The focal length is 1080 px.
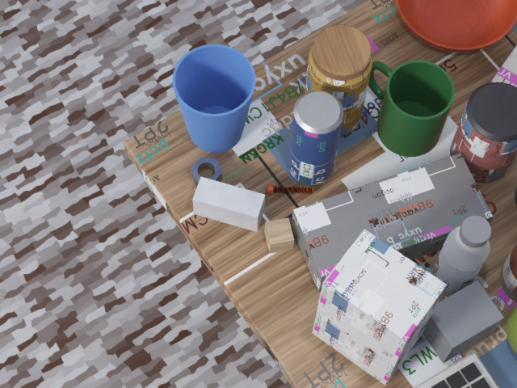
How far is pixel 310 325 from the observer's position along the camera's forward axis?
1188 millimetres

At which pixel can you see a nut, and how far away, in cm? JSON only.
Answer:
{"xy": [206, 165], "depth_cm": 125.7}

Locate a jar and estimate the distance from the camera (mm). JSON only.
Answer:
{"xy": [342, 69], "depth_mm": 1160}

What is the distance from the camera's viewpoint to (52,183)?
2.059m

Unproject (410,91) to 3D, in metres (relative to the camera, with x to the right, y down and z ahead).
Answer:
(0.180, -0.121, 1.283)

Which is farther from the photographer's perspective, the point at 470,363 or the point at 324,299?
the point at 470,363

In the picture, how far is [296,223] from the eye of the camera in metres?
1.202

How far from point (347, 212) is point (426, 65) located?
0.194m

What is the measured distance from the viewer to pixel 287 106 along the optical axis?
1.303 metres

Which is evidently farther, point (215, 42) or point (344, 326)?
point (215, 42)

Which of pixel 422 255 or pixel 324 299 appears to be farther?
pixel 422 255

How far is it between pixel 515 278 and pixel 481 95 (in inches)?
7.95

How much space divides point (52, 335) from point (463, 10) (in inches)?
38.41

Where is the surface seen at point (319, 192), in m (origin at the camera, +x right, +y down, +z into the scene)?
(0.071, -0.001, 1.255)

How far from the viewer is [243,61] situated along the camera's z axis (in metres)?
1.203

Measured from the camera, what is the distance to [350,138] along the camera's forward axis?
1286mm

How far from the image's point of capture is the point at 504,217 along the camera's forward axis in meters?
1.247

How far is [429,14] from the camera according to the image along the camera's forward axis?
1.357 metres

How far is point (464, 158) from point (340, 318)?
0.882 ft
